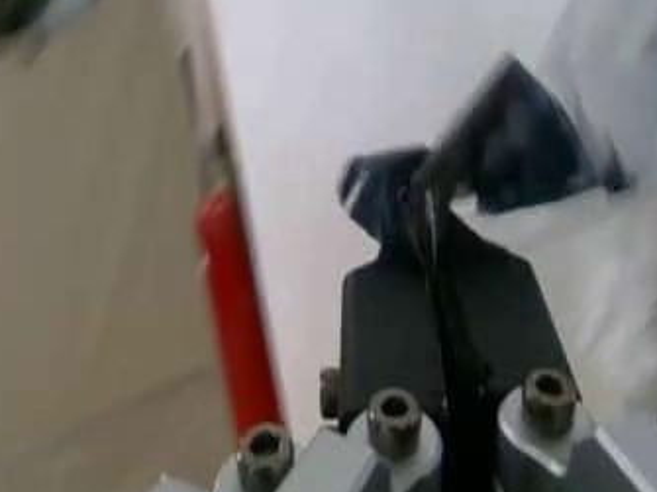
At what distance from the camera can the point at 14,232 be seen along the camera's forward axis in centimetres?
192.0

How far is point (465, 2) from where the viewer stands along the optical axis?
53.6 centimetres

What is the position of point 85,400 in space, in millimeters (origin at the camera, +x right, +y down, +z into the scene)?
(-745, 355, 1987)

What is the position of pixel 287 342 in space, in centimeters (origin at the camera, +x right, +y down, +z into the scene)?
(-6.0, 10.5, 93.5)

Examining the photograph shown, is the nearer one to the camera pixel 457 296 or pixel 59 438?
pixel 457 296

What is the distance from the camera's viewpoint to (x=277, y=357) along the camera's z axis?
97.2 cm

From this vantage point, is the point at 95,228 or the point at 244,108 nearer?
the point at 244,108

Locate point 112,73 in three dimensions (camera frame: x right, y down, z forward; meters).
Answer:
(-0.697, -0.418, 2.086)

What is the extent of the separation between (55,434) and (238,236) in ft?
4.164

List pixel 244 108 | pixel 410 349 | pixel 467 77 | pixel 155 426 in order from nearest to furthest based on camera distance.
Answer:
pixel 410 349
pixel 467 77
pixel 244 108
pixel 155 426

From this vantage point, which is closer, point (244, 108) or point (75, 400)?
point (244, 108)

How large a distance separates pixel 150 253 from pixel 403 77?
1.629m

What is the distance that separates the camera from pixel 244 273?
3.126 feet

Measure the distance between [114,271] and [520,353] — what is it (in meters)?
2.070

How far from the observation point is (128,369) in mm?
2052

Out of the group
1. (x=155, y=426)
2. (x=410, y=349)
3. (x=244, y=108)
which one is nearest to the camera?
(x=410, y=349)

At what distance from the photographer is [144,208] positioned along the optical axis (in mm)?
2110

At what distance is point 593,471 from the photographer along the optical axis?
8.0 cm

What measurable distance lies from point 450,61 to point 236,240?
471 mm

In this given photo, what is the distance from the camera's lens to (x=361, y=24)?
2.165 ft

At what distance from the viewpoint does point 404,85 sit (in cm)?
61.9

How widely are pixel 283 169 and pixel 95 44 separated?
1.449 m

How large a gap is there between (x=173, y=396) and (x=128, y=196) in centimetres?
51.6
